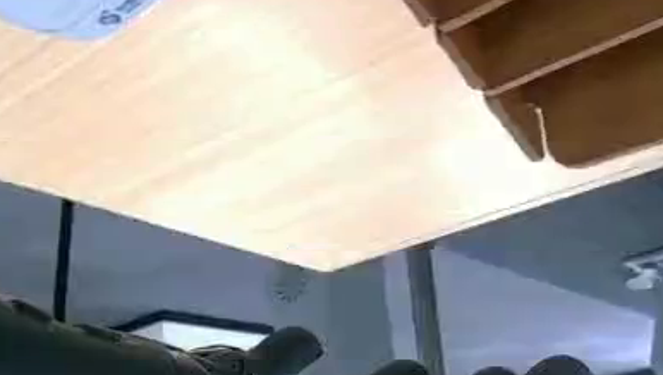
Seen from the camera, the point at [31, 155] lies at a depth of 495 mm.
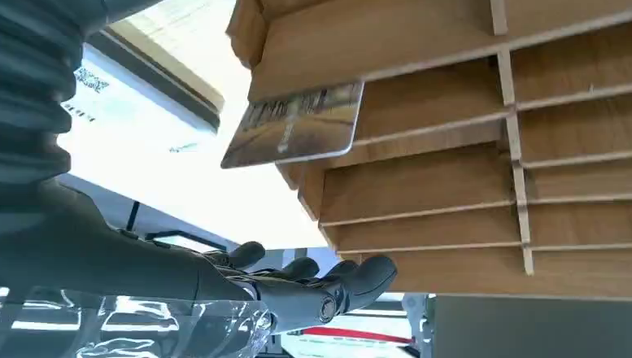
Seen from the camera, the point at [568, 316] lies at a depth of 249 mm.
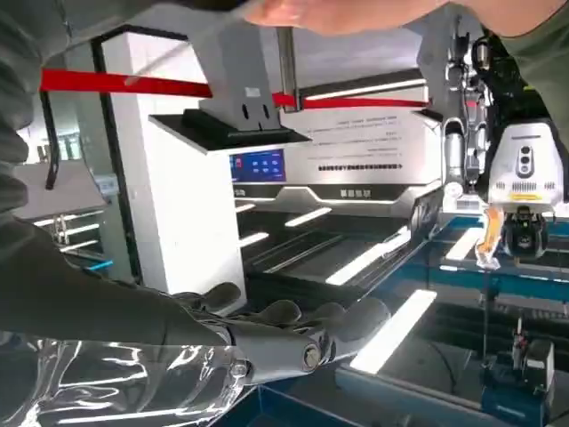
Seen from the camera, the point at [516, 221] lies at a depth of 1772 mm.
